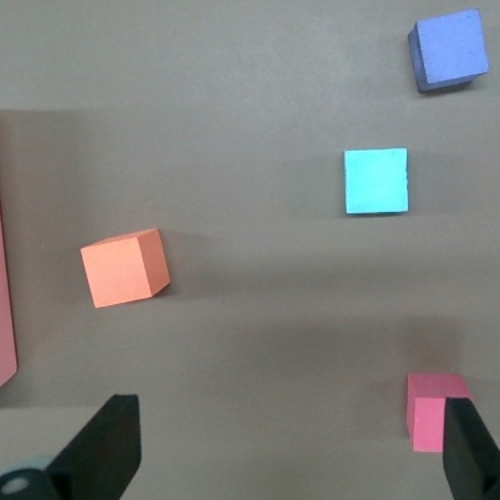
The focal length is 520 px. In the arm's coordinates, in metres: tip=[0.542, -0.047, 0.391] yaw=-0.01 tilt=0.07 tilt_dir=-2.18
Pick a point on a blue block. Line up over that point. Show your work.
Blue block: pixel (448, 42)
Going straight down, the gripper lands at: (331, 217)
Gap right in the picture ≈ 0.113 m
Gap up in the picture ≈ 0.171 m
Picture right, in the arm's axes = (cos(yaw), sin(yaw)) = (cos(-0.01), sin(-0.01)) = (1.000, -0.010)
Picture up, in the arm's axes = (-sin(yaw), cos(yaw)) = (0.010, 1.000)
Move = gap right × picture right + gap up × picture up = 0.113 × (1.000, -0.010) + 0.171 × (0.010, 1.000) = (0.115, 0.170) m
Target = tip + move = (0.542, -0.047) + (0.115, 0.170) = (0.657, 0.123) m
Distance to move = √(0.115² + 0.170²) = 0.205 m
Lined up to begin with (within 0.02 m)? 0.205 ≥ 0.02, so no
